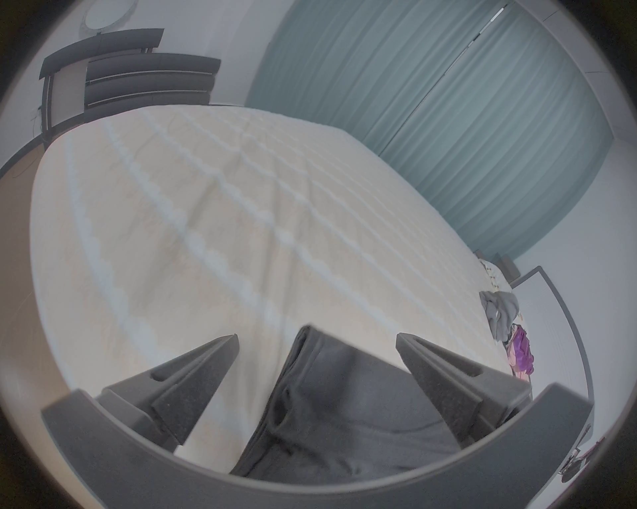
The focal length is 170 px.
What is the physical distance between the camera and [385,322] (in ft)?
0.620

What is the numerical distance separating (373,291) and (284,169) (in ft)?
0.787

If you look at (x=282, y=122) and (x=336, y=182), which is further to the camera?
(x=282, y=122)

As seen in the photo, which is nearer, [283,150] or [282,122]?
[283,150]

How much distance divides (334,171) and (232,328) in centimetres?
39.3

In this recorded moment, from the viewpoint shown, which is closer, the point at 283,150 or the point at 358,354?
the point at 358,354

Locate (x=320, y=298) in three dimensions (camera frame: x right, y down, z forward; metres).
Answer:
(0.003, 0.043, 0.165)

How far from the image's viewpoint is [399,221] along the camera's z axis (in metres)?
0.412

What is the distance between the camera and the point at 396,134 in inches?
45.72

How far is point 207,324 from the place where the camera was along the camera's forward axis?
0.330ft

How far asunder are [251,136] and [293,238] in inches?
10.59

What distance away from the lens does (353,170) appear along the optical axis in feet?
1.565

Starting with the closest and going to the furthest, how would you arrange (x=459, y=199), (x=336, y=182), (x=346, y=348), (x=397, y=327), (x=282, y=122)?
(x=346, y=348) → (x=397, y=327) → (x=336, y=182) → (x=282, y=122) → (x=459, y=199)

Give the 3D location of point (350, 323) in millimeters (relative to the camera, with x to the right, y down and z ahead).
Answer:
(32, 69, 164)

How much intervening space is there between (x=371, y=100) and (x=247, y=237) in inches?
64.79

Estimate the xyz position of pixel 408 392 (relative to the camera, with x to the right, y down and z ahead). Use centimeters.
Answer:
(9.7, 14.7, 14.0)

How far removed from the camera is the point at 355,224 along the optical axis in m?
0.281

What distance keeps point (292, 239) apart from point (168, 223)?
4.92 inches

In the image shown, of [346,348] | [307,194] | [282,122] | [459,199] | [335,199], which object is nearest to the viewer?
[346,348]

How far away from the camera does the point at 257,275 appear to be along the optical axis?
0.144m

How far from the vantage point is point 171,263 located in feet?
0.350

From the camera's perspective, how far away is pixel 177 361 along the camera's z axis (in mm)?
53

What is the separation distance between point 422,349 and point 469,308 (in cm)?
49.4
